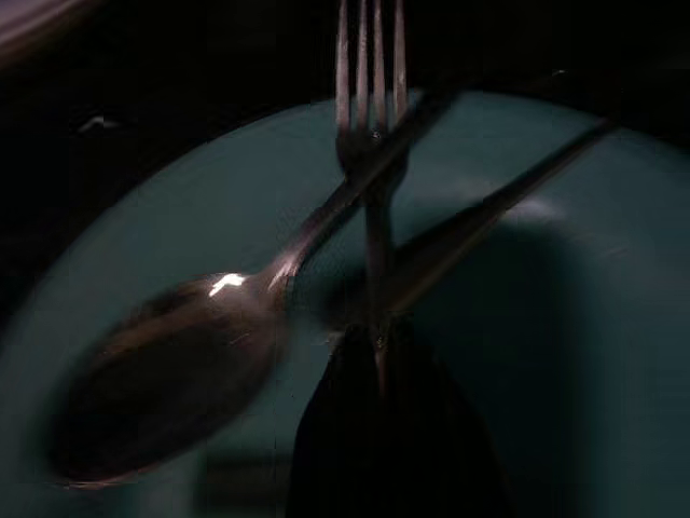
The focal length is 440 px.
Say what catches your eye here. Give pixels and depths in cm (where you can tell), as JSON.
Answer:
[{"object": "fork", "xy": [369, 120], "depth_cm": 11.9}, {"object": "spoon", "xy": [183, 362]}]

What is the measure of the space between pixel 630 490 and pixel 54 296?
0.157 m

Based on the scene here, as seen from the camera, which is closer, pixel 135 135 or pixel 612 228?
pixel 612 228

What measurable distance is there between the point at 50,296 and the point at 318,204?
8.1cm

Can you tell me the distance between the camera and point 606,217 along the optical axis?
11.9cm

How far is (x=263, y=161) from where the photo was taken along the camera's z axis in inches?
5.30

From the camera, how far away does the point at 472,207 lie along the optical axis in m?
0.126

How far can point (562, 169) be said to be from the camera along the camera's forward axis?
12.4 centimetres

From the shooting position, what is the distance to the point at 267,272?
0.434ft

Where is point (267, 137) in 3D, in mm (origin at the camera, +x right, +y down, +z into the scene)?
(-25, -39, 134)

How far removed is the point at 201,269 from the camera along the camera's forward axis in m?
0.132

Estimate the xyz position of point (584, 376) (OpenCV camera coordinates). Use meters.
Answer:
(0.060, 0.029, 0.110)

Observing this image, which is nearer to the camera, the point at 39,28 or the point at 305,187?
the point at 305,187

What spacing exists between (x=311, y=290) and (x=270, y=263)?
1.5 cm

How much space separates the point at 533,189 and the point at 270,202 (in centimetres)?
7.8

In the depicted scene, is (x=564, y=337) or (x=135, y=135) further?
(x=135, y=135)

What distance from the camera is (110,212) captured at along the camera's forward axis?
13.1 cm

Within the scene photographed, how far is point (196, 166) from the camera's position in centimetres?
13.5
